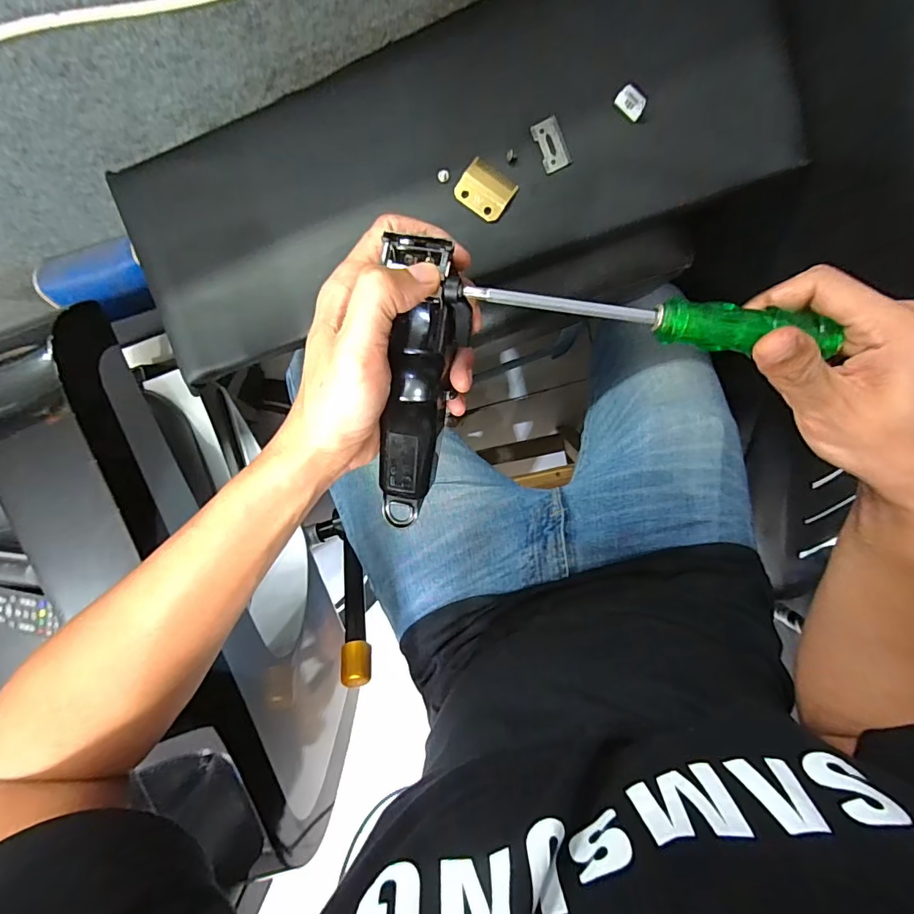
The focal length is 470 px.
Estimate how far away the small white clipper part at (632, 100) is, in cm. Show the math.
Edges: (618, 92), (642, 115)
Actual size ≈ 2.7 cm
Apparent size = sqrt((642 - 618)^2 + (115 - 92)^2) = 33 px
Depth = focal length * actual size / apparent size = 470 * 2.7 / 33 = 38.5 cm
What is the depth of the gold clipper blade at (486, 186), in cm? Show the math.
Edges: (461, 175), (506, 208)
Actual size ≈ 4.9 cm
Apparent size = sqrt((506 - 461)^2 + (208 - 175)^2) = 56 px
Depth = focal length * actual size / apparent size = 470 * 4.9 / 56 = 41.1 cm
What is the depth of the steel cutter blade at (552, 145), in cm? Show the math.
Edges: (541, 120), (560, 170)
Actual size ≈ 4.5 cm
Apparent size = sqrt((560 - 541)^2 + (170 - 120)^2) = 53 px
Depth = focal length * actual size / apparent size = 470 * 4.5 / 53 = 39.9 cm
